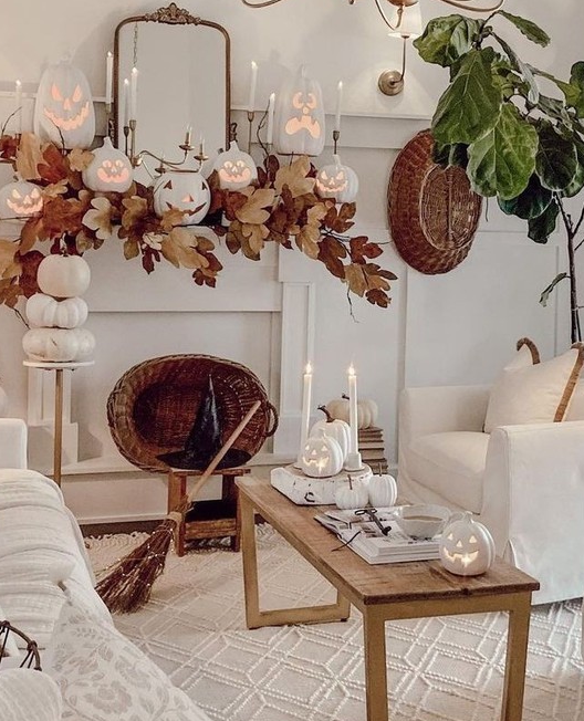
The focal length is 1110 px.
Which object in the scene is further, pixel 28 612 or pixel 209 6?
pixel 209 6

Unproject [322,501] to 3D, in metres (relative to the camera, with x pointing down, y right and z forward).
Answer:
(0.38, 0.08, 3.02)

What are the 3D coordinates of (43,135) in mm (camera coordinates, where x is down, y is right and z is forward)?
(-842, -929, 4128)

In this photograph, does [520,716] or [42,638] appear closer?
[42,638]

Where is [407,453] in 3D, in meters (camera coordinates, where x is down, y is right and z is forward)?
(0.36, 0.44, 4.29)

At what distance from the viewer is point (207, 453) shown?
13.5ft

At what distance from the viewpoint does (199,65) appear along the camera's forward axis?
14.6 feet

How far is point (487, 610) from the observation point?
2.40 meters

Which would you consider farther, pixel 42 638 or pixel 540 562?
pixel 540 562

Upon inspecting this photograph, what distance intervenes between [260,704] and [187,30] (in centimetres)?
273

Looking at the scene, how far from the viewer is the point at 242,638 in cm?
331

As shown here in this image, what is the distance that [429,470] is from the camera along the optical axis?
4.08 meters

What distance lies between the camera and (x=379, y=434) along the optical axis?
15.0 feet

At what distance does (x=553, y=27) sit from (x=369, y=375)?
174 cm

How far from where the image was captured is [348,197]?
444 centimetres

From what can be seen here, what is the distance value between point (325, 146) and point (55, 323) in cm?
141

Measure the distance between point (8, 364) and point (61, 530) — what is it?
5.65 feet

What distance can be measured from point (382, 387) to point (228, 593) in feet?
4.83

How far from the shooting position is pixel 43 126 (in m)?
4.10

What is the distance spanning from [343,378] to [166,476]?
90 centimetres

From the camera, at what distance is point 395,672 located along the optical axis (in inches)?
122

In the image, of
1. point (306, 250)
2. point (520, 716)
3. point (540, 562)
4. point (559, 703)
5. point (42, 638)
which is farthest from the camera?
point (306, 250)

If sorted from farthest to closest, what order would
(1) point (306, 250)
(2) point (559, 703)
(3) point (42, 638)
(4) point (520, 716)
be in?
(1) point (306, 250)
(2) point (559, 703)
(4) point (520, 716)
(3) point (42, 638)
